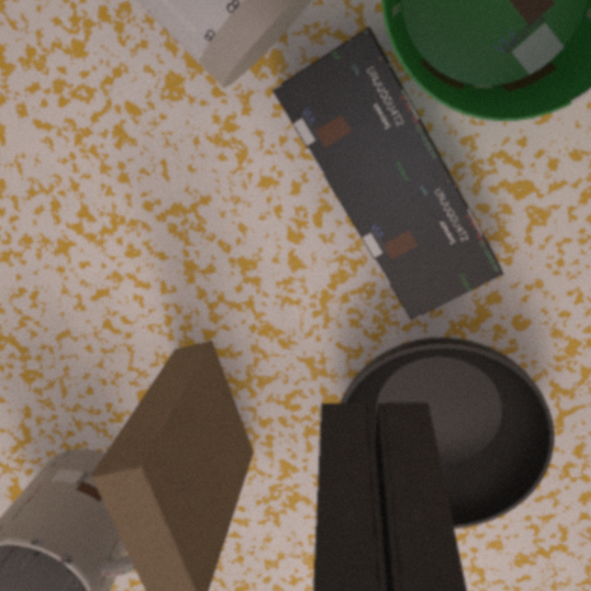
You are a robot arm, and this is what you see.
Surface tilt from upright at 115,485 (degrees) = 90
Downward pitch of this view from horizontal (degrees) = 67
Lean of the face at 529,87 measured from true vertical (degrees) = 11
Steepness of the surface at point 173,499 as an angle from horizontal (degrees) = 90
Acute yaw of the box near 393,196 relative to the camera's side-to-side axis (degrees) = 58
